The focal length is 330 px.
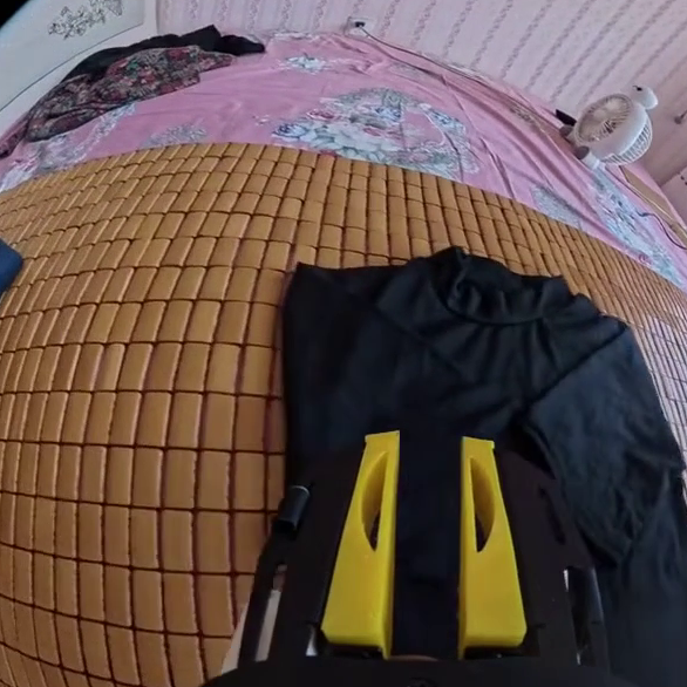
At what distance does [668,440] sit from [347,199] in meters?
0.500

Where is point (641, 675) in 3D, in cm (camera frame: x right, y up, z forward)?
(28.1, -31.8, 10.9)

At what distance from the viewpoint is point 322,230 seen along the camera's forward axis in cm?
35.5

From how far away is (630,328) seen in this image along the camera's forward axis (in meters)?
0.340

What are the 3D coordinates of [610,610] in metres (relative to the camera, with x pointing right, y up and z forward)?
(0.236, -0.235, 0.160)

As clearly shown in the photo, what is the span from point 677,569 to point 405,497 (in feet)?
1.148

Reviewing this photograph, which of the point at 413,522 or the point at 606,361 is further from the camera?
the point at 606,361

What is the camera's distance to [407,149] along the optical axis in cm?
49.7

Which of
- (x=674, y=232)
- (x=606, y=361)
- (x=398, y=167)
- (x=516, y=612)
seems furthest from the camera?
(x=674, y=232)

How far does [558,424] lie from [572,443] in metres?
0.024

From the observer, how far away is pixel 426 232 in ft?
1.238

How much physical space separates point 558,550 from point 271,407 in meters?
0.215

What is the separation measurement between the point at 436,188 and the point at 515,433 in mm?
355

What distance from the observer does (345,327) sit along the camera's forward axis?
26.7 centimetres

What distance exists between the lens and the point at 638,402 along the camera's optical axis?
284 mm

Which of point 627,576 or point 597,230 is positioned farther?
point 597,230

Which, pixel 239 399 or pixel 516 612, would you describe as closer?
pixel 516 612

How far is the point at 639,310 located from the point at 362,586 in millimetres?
599

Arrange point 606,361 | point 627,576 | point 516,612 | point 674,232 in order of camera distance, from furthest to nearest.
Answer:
point 674,232, point 606,361, point 627,576, point 516,612

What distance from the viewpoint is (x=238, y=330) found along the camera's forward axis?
0.274m

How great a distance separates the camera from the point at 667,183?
44.49 inches

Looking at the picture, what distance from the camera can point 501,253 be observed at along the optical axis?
383mm

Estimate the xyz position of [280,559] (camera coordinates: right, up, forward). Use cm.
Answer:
(-1.8, -5.1, 6.9)
